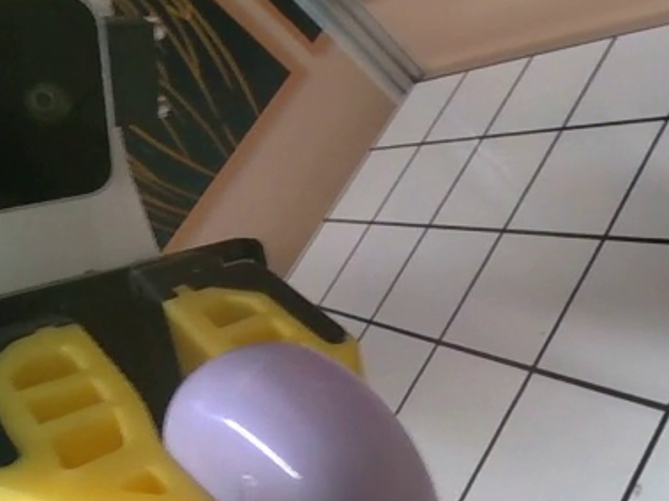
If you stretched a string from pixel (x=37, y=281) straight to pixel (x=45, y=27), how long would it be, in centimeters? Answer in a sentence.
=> Between pixel (x=37, y=281) and pixel (x=45, y=27), the distance is 5.6cm.
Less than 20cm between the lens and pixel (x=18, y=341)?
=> Yep
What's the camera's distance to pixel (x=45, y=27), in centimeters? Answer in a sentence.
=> Along the camera's viewing axis, pixel (x=45, y=27) is 13.9cm out.
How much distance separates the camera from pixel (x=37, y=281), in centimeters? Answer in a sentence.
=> Pixel (x=37, y=281) lies at roughly 16.4cm from the camera.
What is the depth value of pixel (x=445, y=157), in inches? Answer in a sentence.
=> The camera sees pixel (x=445, y=157) at a depth of 26.4in.
